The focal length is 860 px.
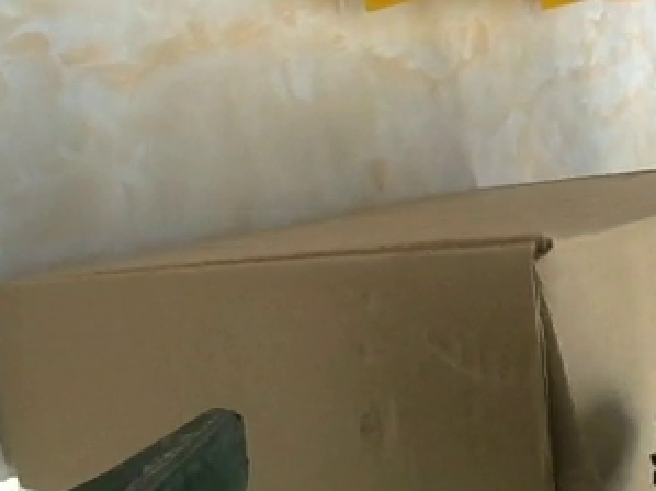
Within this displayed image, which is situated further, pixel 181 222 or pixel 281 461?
pixel 181 222

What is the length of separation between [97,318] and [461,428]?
0.354 feet

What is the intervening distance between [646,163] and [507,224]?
1.566 ft

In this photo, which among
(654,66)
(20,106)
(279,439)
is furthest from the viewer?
(654,66)

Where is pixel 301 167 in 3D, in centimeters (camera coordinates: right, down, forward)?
(-1.0, -3.1, 35.3)

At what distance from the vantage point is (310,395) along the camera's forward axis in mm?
162

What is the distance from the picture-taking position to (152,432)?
205mm

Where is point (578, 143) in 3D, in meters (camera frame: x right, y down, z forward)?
(0.154, -0.063, 0.520)

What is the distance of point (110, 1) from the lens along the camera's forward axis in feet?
0.98

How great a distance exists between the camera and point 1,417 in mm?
258

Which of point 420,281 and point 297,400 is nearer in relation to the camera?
point 420,281

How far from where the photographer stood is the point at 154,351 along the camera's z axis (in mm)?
198

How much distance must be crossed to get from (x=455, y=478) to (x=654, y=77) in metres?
0.54

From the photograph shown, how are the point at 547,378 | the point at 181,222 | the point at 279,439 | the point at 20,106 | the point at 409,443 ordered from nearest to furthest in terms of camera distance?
the point at 547,378 → the point at 409,443 → the point at 279,439 → the point at 20,106 → the point at 181,222

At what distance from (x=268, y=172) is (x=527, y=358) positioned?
22.6 centimetres

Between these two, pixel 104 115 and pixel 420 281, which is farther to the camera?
pixel 104 115

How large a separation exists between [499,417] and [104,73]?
8.16 inches

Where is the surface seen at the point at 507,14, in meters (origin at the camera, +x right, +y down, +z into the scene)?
(0.098, -0.126, 0.468)

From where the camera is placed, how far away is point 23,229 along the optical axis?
0.27m

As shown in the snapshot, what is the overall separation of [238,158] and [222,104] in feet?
0.07

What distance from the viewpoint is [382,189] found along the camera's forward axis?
388 mm

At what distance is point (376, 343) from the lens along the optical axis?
14.8cm

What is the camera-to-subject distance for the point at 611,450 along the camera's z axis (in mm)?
132
